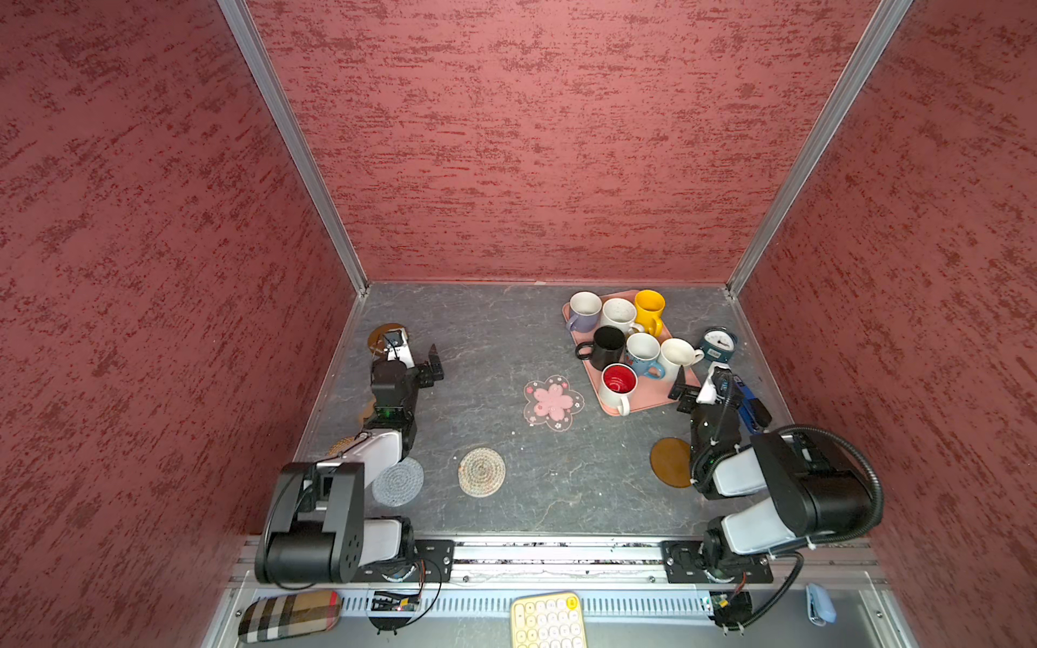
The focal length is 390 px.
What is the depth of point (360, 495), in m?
0.47
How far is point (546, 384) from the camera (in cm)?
101.2
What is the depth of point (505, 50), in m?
0.76
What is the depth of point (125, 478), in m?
0.55
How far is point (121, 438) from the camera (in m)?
0.54
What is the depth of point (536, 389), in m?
1.00
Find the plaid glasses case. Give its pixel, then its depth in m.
(277, 615), 0.680 m
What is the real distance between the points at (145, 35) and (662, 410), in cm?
116.5
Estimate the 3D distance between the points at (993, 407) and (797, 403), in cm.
42.9
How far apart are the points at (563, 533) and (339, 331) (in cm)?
85.5
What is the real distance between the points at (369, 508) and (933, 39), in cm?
134.6
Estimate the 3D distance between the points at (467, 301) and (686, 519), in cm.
80.6
